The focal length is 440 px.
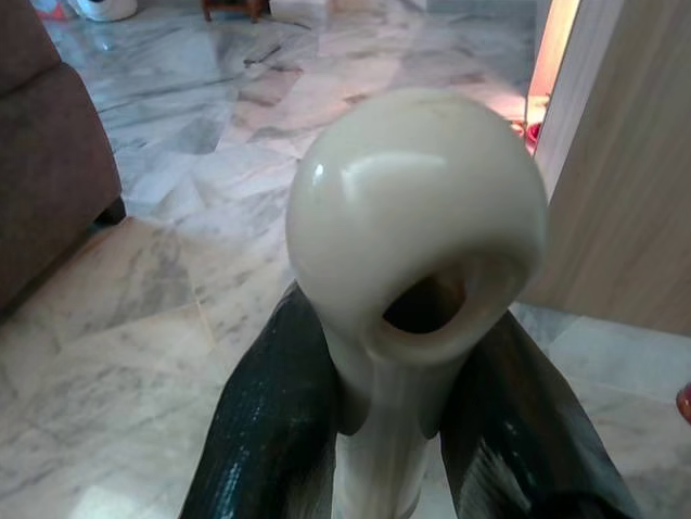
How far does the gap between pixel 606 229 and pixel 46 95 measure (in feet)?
3.894

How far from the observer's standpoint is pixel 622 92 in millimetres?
644

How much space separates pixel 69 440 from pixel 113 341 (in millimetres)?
220

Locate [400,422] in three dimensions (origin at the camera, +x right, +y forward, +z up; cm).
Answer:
(0.9, 7.4, -2.7)

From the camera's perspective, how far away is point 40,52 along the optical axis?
94.9cm

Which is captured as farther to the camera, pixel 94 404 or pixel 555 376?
pixel 94 404

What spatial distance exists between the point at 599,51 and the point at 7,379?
1302 millimetres

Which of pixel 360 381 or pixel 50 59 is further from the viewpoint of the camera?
pixel 50 59

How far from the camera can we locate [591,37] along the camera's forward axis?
732 mm

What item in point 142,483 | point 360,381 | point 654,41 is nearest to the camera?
point 360,381

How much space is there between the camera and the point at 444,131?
76 mm

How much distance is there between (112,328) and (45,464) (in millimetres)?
299

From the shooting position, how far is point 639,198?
756 mm

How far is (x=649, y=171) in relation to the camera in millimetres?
715

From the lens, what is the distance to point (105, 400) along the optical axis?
92.5cm

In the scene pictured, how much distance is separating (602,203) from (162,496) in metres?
0.954

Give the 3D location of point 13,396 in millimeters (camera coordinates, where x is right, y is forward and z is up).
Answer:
(-705, 947, -292)

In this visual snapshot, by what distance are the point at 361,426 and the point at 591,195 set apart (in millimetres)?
841

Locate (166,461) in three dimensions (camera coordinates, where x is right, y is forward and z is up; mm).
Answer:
(-338, 837, -383)

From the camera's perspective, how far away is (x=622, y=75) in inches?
24.72

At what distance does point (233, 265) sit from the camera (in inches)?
45.82

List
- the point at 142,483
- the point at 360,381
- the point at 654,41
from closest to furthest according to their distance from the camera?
the point at 360,381 → the point at 654,41 → the point at 142,483

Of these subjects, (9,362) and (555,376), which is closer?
(555,376)
